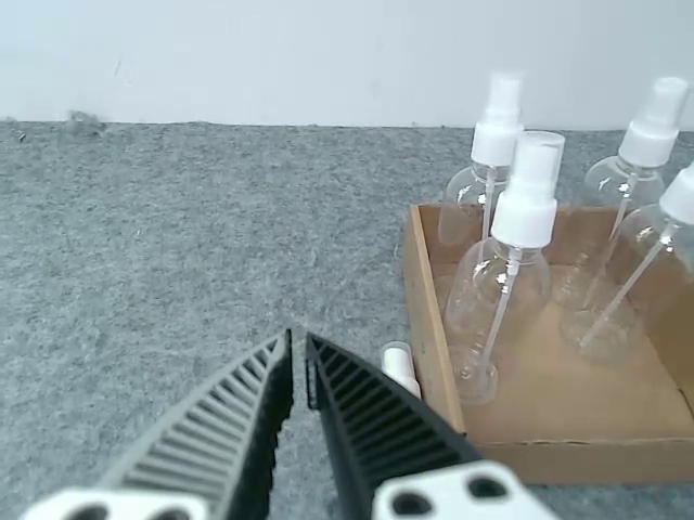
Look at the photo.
which one closer to camera, pixel x=220, y=303 or pixel x=248, y=141? -> That's pixel x=220, y=303.
What's the camera's distance to pixel x=587, y=130? -> It's about 21.3 in away.
What's the range from the camera to pixel x=680, y=385? -> About 11.9 in.
